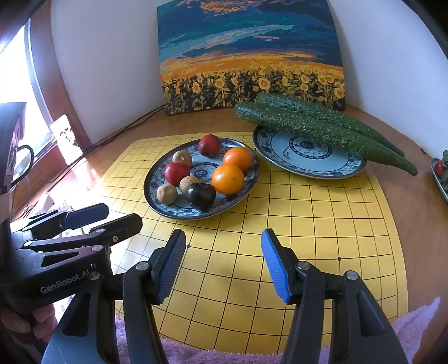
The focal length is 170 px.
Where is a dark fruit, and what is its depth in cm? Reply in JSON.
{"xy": [201, 195], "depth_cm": 16.1}
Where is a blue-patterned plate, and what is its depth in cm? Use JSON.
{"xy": [203, 167], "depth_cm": 22.9}
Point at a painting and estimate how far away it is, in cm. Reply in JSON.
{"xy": [223, 52], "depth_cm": 32.9}
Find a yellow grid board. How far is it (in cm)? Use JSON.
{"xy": [223, 303], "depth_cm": 11.4}
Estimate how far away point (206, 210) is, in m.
0.17
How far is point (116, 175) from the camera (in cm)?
26.5
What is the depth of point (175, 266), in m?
0.09
